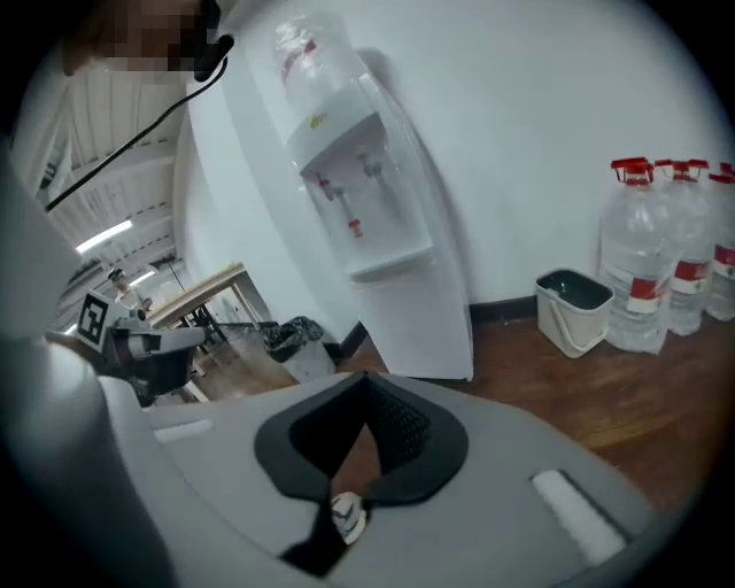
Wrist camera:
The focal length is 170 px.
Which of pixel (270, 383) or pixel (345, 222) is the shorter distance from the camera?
pixel (345, 222)
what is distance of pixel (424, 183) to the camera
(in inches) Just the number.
11.2
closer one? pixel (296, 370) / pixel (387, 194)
pixel (387, 194)
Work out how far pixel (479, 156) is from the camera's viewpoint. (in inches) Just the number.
15.7
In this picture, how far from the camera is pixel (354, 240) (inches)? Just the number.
17.2
